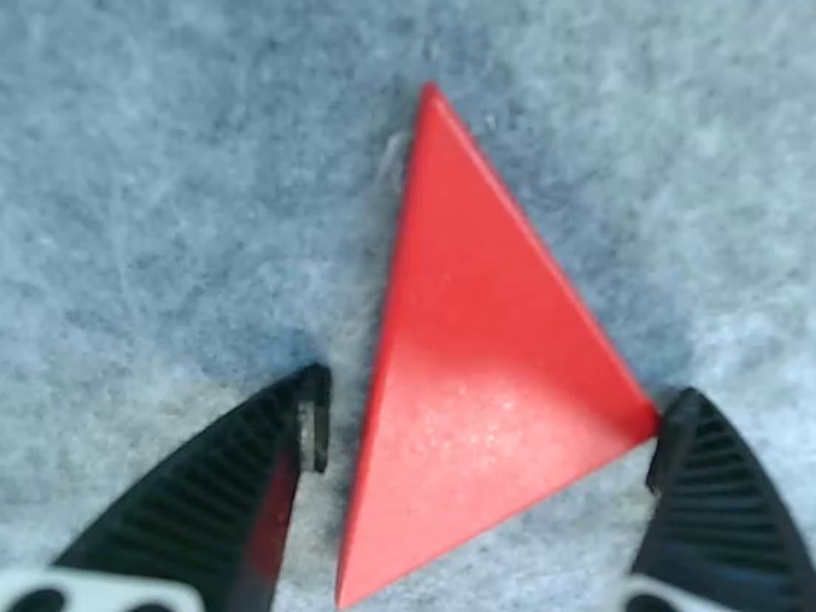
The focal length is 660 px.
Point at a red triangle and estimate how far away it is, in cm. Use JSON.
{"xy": [503, 395], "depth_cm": 10.8}
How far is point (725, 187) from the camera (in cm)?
10.3
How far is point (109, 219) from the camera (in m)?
0.106
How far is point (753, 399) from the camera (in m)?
0.118
